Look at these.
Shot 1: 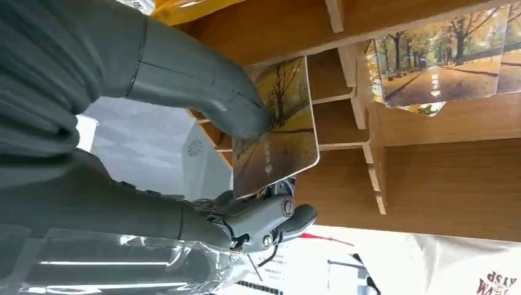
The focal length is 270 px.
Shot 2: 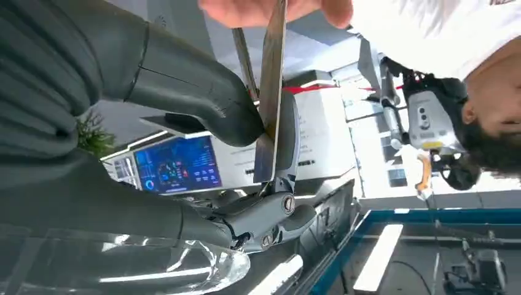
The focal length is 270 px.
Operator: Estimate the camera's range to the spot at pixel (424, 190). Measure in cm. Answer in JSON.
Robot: {"estimate_cm": 159.3}
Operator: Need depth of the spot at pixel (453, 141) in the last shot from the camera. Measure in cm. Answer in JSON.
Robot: {"estimate_cm": 148.0}
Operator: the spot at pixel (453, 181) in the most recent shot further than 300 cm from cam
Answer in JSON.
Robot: {"estimate": false}
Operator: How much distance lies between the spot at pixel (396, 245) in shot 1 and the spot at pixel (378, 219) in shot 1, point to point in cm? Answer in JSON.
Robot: {"estimate_cm": 51.9}
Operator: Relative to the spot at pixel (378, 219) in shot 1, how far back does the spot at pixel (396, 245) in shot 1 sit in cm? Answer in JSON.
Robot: {"estimate_cm": 42.9}
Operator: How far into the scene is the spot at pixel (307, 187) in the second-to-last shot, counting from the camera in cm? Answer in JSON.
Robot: {"estimate_cm": 23.7}
